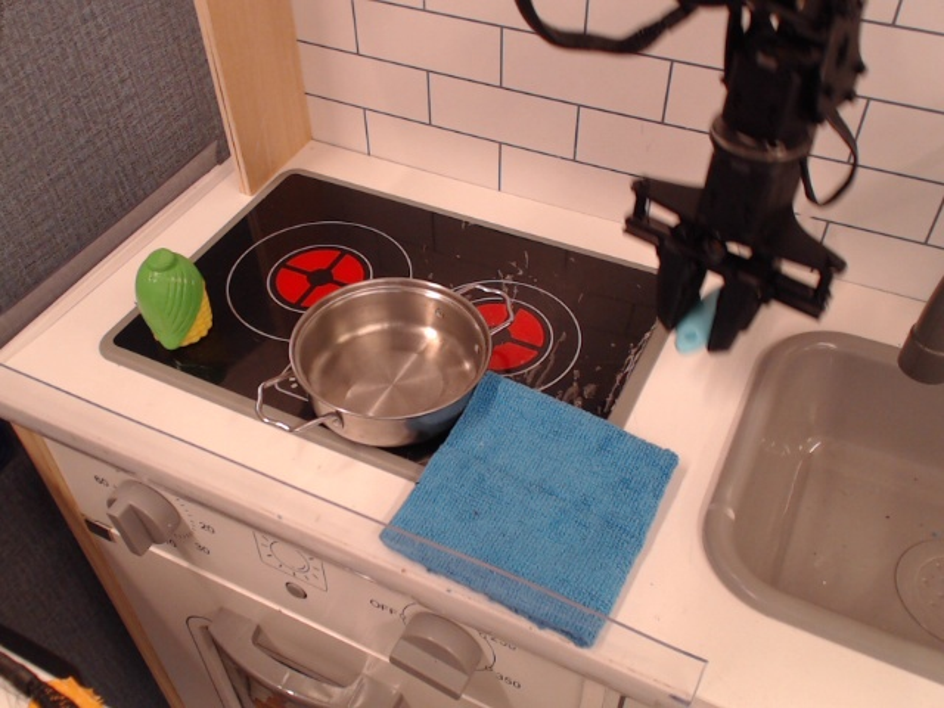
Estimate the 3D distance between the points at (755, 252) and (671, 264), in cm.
3.8
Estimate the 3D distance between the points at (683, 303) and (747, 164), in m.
0.09
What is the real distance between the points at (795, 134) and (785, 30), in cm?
4.2
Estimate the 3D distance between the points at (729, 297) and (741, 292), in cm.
0.7
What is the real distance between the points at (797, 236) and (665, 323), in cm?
7.7
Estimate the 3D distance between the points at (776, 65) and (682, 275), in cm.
10.8
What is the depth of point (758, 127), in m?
0.36
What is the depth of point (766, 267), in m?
0.40
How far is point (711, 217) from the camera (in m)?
0.40
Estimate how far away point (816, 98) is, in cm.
34.5
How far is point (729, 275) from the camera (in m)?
0.41
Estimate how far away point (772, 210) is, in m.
0.39
